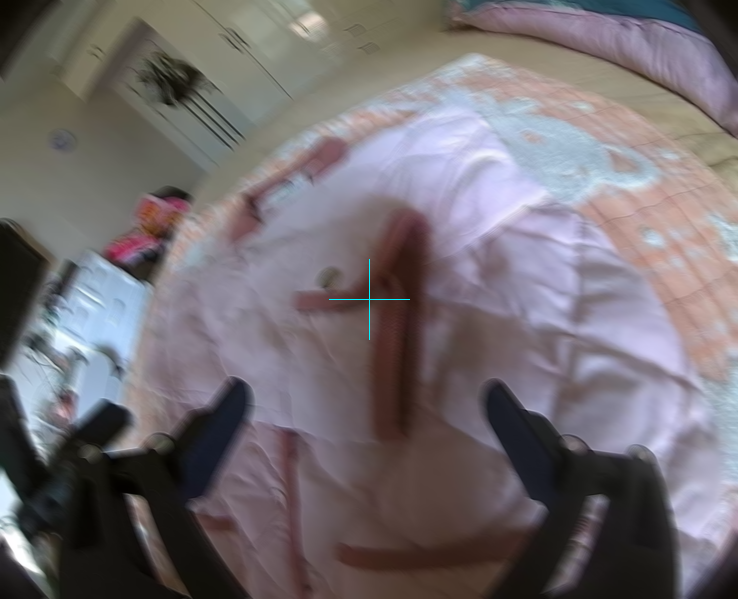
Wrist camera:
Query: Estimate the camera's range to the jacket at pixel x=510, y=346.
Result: 14.3 cm
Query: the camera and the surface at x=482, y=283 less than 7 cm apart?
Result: no
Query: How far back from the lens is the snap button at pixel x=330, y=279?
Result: 18.1 cm
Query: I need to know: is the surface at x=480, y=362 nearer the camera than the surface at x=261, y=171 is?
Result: yes
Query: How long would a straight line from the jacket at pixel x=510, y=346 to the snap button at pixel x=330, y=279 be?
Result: 11.5 cm
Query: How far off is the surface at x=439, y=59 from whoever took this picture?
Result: 53.7 cm
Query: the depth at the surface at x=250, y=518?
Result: 16.3 cm
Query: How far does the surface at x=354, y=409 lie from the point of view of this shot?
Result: 14.7 cm
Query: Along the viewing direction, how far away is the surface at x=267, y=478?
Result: 17.9 cm
